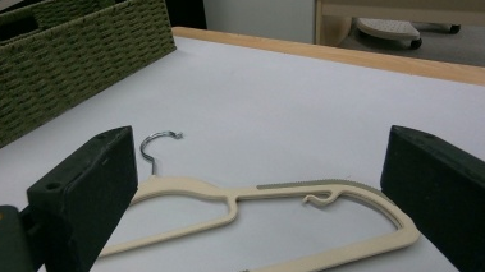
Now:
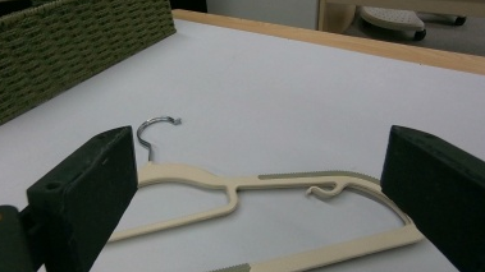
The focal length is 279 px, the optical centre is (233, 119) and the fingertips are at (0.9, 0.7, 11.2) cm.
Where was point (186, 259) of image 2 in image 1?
[188, 268]
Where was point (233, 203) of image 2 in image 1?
[233, 213]
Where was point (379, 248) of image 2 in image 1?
[373, 252]
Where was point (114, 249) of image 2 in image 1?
[118, 260]
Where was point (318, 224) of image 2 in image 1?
[314, 230]
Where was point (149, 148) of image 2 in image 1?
[152, 162]
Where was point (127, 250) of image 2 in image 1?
[131, 261]
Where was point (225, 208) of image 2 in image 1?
[225, 218]
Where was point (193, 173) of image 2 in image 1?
[195, 185]
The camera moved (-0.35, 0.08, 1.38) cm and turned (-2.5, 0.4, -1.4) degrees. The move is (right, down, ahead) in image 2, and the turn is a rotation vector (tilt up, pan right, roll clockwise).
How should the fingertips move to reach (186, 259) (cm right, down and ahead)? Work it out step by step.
In image 1: (188, 268)
Lens distortion: small
With the camera's turn undone = (188, 268) rotated by (2.5, -0.4, 1.4) degrees = (184, 252)
Parallax in y = 252 - 259 = -7 px, too small to triangulate
Depth by eye ≈ 20.7 cm
Right of the camera = (x - centre x) × depth / focal length = (186 - 233) × 20.7 / 279 = -3.5 cm
Down from the camera = (y - centre y) × depth / focal length = (259 - 119) × 20.7 / 279 = 10.4 cm
Offset = (right, down, depth) - fingertips = (-3.5, 10.4, 20.7) - (0.9, 0.7, 11.2) = (-4.4, 9.7, 9.5) cm
Between the fingers? no
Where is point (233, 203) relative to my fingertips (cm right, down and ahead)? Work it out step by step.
In image 1: (233, 213)
Lens distortion: small
With the camera's turn undone = (233, 213) rotated by (2.5, -0.4, 1.4) degrees = (229, 200)
Parallax in x = 229 - 233 = -4 px, too small to triangulate
Depth by eye ≈ 23.4 cm
Right of the camera = (x - centre x) × depth / focal length = (233 - 233) × 23.4 / 279 = 0.0 cm
Down from the camera = (y - centre y) × depth / focal length = (203 - 119) × 23.4 / 279 = 7.0 cm
Offset = (right, down, depth) - fingertips = (0.0, 7.0, 23.4) - (0.9, 0.7, 11.2) = (-0.9, 6.3, 12.2) cm
Between the fingers? no
